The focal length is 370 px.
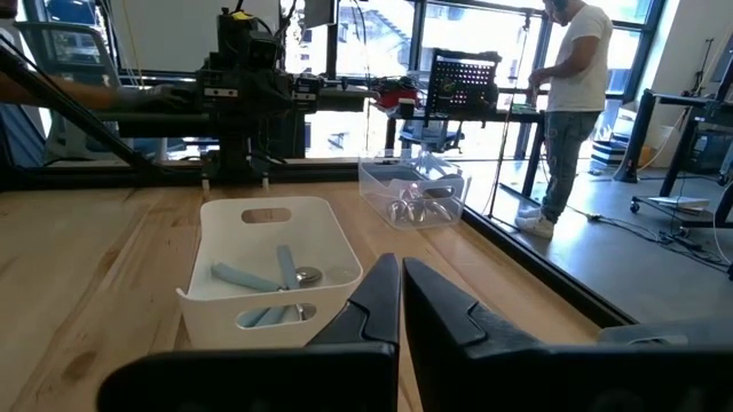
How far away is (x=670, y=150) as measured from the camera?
4.370 metres

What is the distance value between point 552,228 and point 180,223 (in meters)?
2.637

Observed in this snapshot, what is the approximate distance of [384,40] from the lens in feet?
11.605

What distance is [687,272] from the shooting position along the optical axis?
7.519 feet

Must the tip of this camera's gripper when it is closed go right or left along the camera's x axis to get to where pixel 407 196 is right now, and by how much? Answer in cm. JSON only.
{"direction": "right", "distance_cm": 3.9}

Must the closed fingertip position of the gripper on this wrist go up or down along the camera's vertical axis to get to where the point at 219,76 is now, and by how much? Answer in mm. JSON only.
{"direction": "up", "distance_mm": 194}

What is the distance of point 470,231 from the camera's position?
58.5cm

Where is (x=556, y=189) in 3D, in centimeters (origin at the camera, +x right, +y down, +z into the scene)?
(123.9, -11.1, 251.2)

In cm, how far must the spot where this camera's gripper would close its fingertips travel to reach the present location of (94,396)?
28.9

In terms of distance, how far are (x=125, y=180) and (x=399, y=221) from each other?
49.8cm

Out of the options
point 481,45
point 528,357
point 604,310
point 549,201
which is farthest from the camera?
point 481,45

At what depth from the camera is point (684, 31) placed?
4.078 m

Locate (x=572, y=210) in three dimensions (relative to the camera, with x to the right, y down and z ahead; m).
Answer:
(1.711, 0.037, 3.186)

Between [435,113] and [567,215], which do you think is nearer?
[435,113]

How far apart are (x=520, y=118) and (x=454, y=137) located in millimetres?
960

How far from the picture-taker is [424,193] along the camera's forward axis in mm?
557

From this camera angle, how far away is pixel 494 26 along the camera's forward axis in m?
3.693

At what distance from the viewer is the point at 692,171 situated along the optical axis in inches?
156.93

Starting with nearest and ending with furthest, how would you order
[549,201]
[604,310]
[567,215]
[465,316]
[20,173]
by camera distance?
[465,316] → [604,310] → [20,173] → [549,201] → [567,215]

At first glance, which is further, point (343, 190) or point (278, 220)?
point (343, 190)

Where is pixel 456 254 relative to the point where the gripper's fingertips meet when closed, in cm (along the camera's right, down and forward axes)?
(10.3, 4.9, 40.0)

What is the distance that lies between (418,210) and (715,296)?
241.0cm

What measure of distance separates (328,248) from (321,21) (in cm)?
104.9

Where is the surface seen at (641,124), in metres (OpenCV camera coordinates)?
(2.901, -0.884, 3.972)

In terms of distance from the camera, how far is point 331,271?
0.432 m

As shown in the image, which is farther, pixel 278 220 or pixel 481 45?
pixel 481 45

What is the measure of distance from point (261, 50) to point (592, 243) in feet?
8.979
